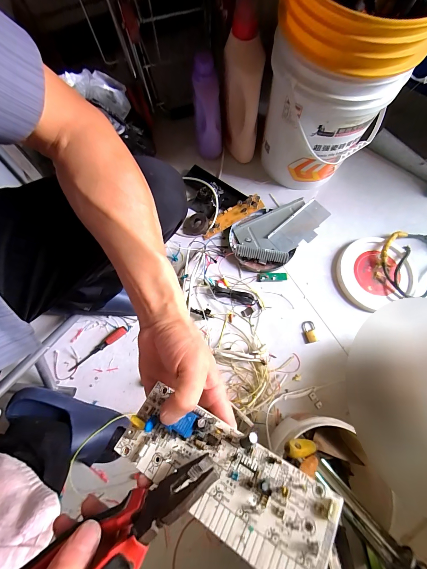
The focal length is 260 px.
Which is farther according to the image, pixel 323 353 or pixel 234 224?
pixel 234 224

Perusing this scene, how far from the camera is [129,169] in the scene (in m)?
0.271

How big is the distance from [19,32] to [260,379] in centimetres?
70.0

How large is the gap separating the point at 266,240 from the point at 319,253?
0.523 feet

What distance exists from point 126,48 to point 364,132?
68.3cm

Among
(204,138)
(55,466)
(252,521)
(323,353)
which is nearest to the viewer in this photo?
(252,521)

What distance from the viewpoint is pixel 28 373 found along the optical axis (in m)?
0.693

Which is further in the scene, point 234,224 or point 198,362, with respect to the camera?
point 234,224

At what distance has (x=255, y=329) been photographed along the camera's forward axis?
0.710 metres

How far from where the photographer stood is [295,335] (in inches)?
27.84

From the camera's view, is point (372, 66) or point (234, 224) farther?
point (234, 224)

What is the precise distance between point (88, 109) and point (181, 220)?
6.37 inches

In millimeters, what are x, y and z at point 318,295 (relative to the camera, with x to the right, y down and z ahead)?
(318, 32, 740)

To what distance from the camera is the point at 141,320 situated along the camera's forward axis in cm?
28.4

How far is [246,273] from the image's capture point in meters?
0.752

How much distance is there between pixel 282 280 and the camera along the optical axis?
0.738 meters

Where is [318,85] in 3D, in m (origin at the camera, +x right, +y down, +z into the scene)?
(0.217, -0.406, 0.492)

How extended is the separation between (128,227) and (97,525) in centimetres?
25.6

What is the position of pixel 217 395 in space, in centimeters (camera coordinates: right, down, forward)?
(0.6, 11.0, 25.8)

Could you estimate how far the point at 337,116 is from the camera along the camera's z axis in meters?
0.535

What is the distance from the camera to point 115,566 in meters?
0.190

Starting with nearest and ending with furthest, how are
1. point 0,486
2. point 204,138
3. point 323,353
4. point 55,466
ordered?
point 0,486 < point 55,466 < point 323,353 < point 204,138

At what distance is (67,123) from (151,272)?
16.1cm
